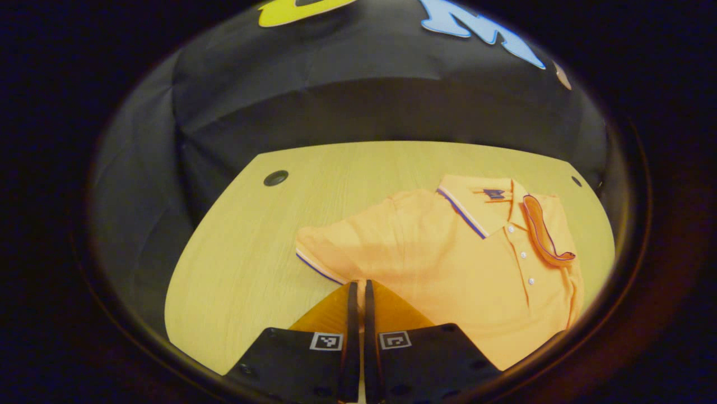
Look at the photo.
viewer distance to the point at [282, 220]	0.239 m
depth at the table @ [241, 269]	0.177 m
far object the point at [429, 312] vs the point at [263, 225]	The point at [263, 225]
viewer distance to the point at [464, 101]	0.318 m
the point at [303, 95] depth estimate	0.349 m
